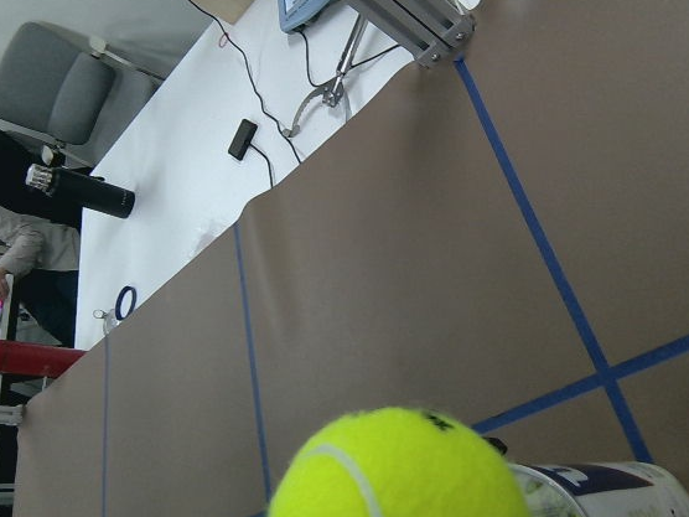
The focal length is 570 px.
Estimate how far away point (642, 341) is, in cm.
41.2
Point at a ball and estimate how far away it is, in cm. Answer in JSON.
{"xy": [389, 477], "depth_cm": 13.0}
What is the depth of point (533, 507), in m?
0.241
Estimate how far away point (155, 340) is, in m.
0.916
